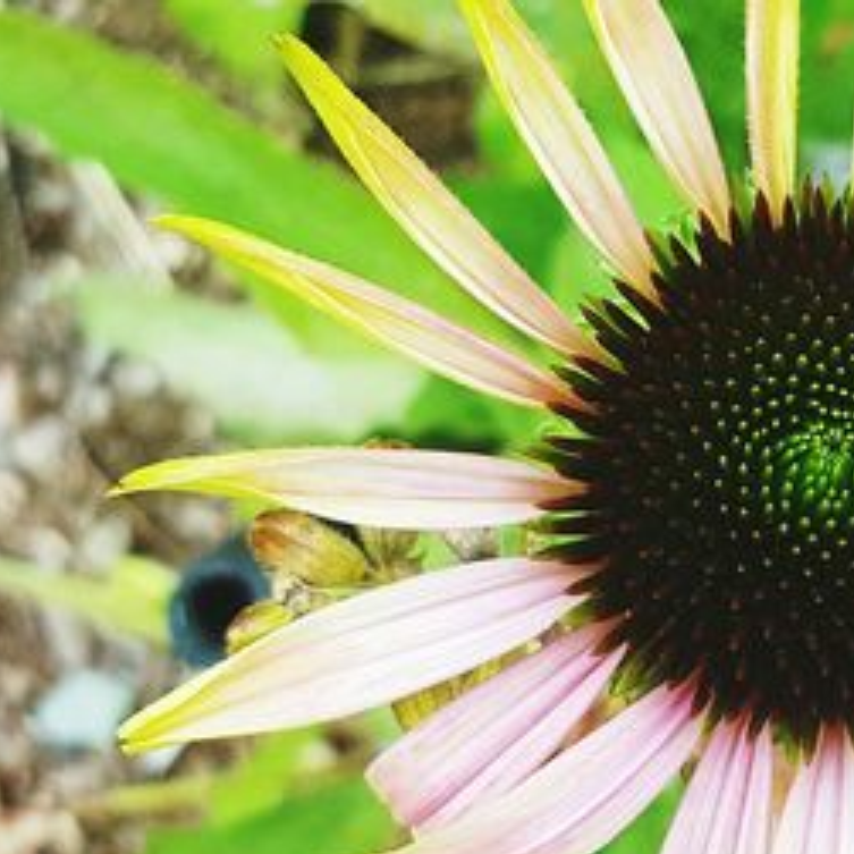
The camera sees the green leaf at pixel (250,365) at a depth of 49.3 cm.
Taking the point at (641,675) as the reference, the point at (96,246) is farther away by 17.7 cm.
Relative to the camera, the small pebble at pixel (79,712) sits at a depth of 54.4 cm.
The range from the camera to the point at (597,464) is 38.9 cm.
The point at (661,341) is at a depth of 39.6 cm.
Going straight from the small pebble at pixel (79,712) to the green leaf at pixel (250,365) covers 8.5 cm.
